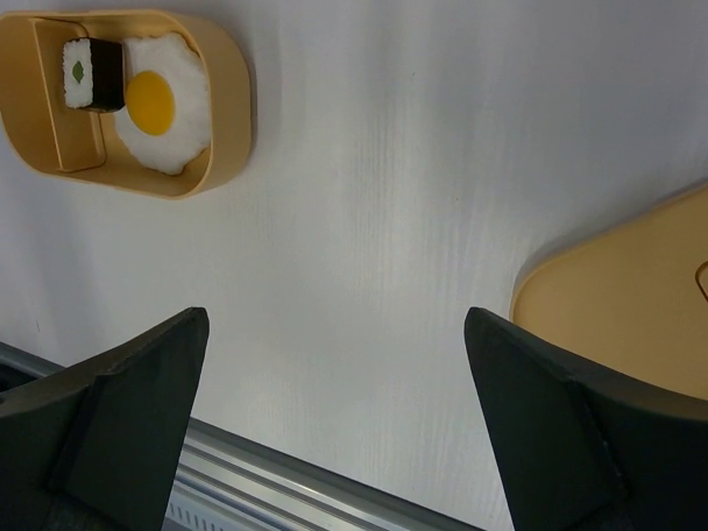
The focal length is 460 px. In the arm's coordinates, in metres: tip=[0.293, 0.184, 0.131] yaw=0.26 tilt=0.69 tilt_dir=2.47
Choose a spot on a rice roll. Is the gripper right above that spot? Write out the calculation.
Rice roll: at (93, 62)
Going straight down, the gripper lands at: (433, 227)
Gap right in the image: about -0.203 m
Gap up in the image: about 0.091 m
Image right, in the arm's axes = (cos(yaw), sin(yaw)) = (cos(0.26), sin(0.26)) = (0.966, 0.257)
Image up, in the arm's axes = (-sin(yaw), cos(yaw)) = (-0.257, 0.966)
Move = gap right * image right + gap up * image up = -0.203 * (0.966, 0.257) + 0.091 * (-0.257, 0.966) = (-0.219, 0.036) m
New position = tip + move = (0.293, 0.184) + (-0.219, 0.036) = (0.074, 0.220) m
Distance to move = sqrt((-0.219)^2 + 0.036^2) = 0.222 m
Lined up (within 0.02 m)? 0.222 >= 0.02, so no
